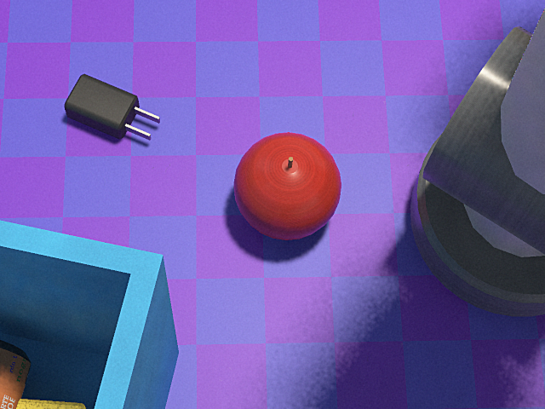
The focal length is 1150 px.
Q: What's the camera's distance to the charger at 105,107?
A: Approximately 69.7 cm.
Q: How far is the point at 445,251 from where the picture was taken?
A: Approximately 65.2 cm.
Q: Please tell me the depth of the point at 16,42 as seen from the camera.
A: Approximately 73.2 cm.
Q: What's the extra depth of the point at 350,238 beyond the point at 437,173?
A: Approximately 9.3 cm.
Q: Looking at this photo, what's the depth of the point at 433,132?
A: Approximately 71.9 cm.
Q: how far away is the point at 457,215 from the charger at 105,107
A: Approximately 22.1 cm.
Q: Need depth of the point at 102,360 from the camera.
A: Approximately 65.5 cm.
